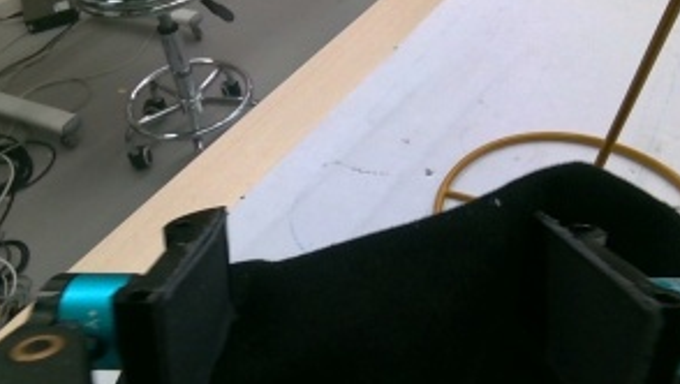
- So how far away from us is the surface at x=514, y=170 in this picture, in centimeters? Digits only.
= 32.3
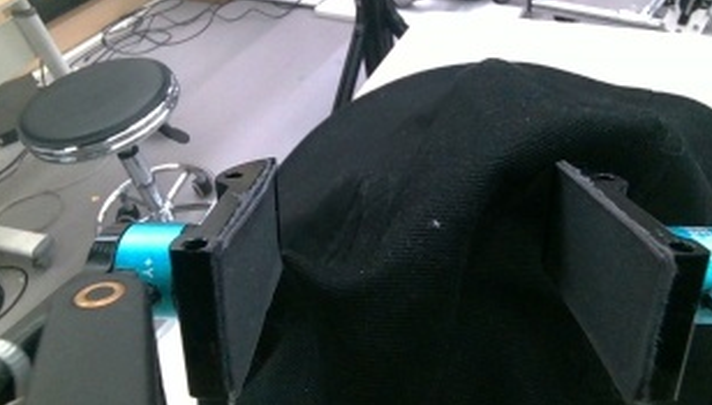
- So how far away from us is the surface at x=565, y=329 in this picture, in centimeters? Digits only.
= 10.8
